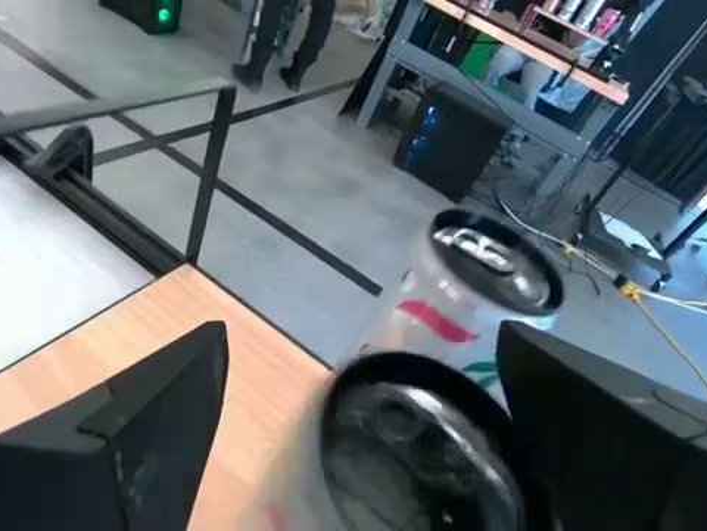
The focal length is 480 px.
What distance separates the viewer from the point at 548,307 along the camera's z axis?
0.17 metres

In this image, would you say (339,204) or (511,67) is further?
(511,67)

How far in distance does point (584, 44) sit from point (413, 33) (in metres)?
0.85

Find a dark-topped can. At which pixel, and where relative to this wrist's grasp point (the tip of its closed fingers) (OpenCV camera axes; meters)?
(420,428), offset (0.013, 0.021, 0.008)

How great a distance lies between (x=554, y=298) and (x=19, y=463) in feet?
0.55

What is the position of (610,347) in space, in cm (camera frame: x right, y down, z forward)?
(107.9, 34.4, 207.7)

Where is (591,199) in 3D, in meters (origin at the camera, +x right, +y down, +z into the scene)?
(1.376, -0.382, 2.857)

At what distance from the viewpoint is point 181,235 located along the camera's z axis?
1541 mm

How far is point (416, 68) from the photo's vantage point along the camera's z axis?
101.23 inches

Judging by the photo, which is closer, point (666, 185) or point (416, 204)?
point (416, 204)

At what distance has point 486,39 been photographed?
102.53 inches

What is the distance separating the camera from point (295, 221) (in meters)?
1.83

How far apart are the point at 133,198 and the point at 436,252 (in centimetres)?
163.5

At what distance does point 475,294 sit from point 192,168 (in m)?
1.86

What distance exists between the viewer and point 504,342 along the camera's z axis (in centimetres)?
10.8

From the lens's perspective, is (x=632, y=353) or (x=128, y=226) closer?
(x=128, y=226)

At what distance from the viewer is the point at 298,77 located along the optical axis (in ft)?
9.38

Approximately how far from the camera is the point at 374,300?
1.66m
